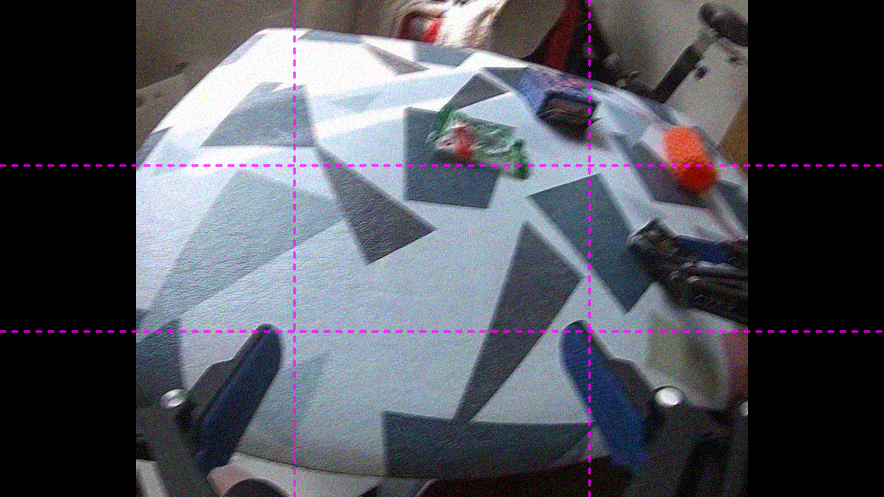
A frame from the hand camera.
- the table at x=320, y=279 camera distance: 19.8 cm
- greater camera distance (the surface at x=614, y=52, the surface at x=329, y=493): the surface at x=614, y=52
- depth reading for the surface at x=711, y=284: 18.0 cm
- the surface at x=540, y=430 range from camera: 16.6 cm
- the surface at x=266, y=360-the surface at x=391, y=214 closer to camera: the surface at x=266, y=360
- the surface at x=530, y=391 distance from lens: 17.8 cm
